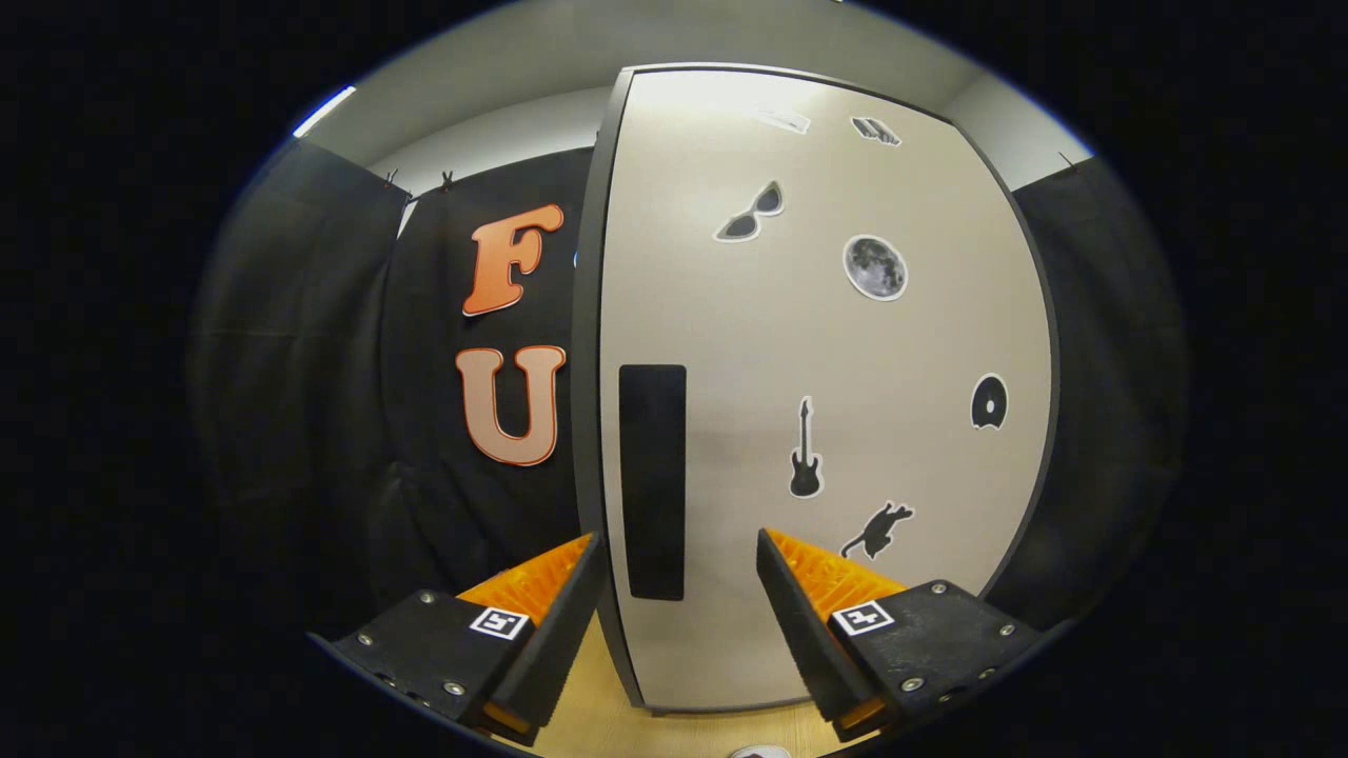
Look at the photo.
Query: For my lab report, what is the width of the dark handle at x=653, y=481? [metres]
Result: The dark handle at x=653, y=481: about 0.039 metres.
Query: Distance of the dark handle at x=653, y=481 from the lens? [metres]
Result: It's about 0.200 metres away.
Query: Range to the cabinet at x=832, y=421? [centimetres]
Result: About 19.3 centimetres from the camera.
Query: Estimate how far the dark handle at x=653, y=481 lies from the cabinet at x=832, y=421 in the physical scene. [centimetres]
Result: It comes to 11.5 centimetres.
